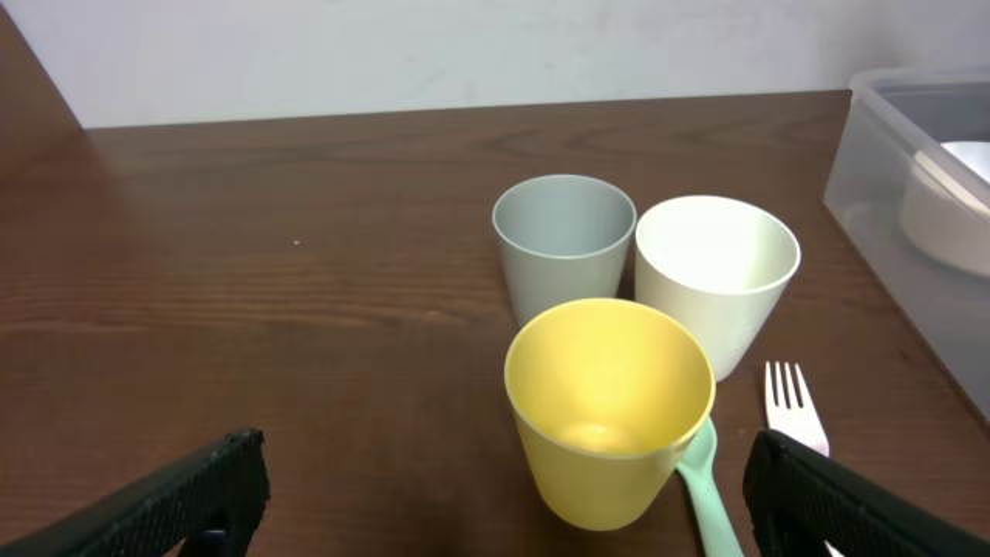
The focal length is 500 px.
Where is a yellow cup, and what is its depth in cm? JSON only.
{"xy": [610, 378], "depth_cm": 23.8}
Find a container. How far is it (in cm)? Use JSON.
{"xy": [908, 180], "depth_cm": 29.4}
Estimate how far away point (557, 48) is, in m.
0.540
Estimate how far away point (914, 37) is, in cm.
52.1
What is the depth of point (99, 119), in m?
0.608
